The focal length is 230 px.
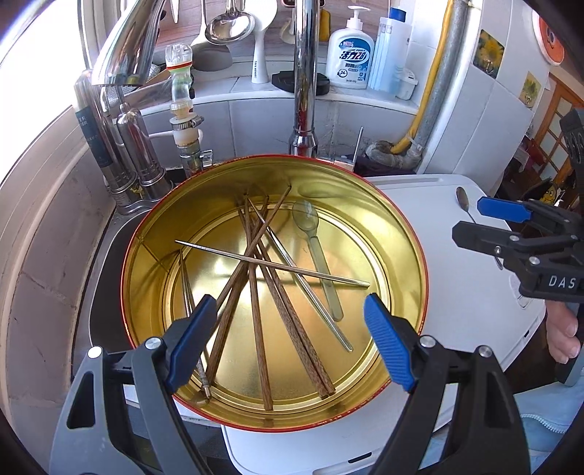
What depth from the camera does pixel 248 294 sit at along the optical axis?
9.16 inches

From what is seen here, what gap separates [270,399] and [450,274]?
274 millimetres

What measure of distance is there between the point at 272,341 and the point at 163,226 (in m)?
0.167

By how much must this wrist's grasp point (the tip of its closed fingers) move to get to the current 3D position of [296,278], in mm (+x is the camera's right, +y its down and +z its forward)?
(8, 9, 114)

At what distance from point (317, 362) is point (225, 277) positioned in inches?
5.38

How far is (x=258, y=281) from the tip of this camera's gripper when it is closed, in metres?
0.116

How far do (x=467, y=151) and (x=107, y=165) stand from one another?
713 mm

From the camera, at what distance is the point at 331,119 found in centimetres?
38.1

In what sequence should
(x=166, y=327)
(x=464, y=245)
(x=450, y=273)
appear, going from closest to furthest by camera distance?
1. (x=464, y=245)
2. (x=166, y=327)
3. (x=450, y=273)

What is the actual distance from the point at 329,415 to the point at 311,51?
1.121 feet

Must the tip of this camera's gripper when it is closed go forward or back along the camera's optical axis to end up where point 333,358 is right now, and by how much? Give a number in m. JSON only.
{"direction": "forward", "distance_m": 0.063}

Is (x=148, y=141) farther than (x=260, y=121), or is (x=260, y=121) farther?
(x=260, y=121)

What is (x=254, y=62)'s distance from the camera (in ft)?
1.074

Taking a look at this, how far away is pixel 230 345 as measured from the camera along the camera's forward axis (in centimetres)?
19.8

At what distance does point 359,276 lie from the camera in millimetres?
247

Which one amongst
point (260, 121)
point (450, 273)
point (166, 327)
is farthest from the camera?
point (260, 121)

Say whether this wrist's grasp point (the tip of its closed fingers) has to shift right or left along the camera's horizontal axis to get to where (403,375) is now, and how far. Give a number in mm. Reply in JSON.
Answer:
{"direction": "right", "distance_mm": 42}

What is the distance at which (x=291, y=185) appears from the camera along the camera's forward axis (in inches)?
11.18

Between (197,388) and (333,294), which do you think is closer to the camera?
(197,388)

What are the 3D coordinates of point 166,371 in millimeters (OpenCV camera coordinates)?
(-44, 47, 61)

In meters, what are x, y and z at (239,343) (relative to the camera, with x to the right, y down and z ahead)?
(-0.050, 0.103, 0.200)

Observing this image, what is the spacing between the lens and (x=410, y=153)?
0.401 meters

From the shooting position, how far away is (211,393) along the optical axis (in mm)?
165

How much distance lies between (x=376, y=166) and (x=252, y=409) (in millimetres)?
452

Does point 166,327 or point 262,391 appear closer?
point 262,391

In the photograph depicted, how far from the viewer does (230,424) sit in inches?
3.73

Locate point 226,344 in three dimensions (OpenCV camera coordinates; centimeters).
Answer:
(-6.3, 10.4, 19.9)
